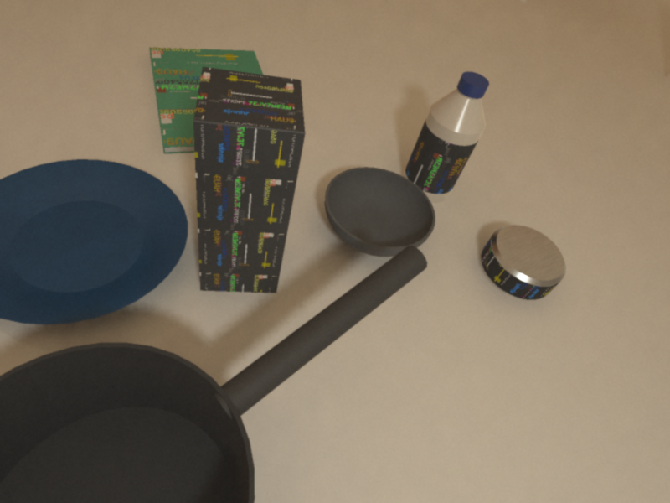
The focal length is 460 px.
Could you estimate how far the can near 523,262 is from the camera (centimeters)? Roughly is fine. 48 cm
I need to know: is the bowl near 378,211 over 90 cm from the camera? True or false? false
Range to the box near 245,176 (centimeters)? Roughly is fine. 32 cm
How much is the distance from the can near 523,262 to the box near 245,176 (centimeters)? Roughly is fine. 31 cm
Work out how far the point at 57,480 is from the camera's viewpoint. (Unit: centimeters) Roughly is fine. 31 cm
